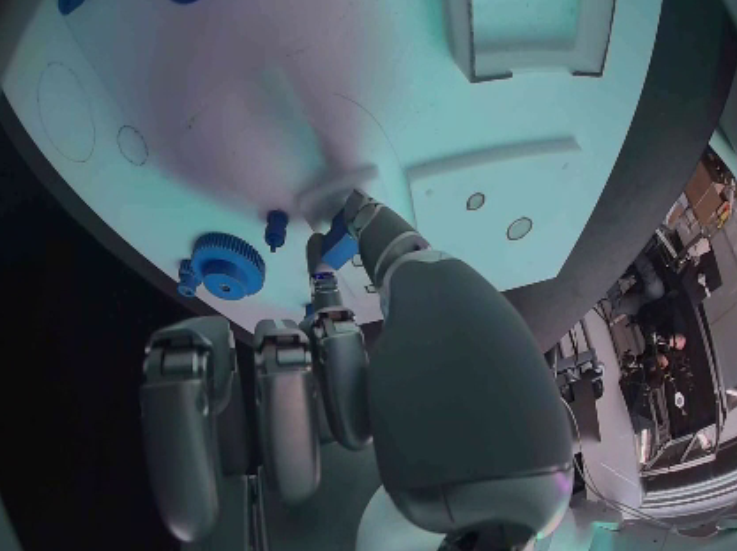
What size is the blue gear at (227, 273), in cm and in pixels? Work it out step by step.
Actual size ≈ 4.6 cm
Edges: (227, 235), (227, 299)
Apparent size = 299 − 235 = 64 px
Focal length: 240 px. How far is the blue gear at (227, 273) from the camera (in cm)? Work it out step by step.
Distance from the camera = focal length × actual size / apparent size = 240 × 4.6 / 64 = 17.2 cm
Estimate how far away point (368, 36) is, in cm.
7.9
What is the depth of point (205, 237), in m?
0.15
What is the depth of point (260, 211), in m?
0.14
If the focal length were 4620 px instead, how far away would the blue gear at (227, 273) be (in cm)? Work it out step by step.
Distance from the camera = focal length × actual size / apparent size = 4620 × 4.6 / 64 = 332.1 cm
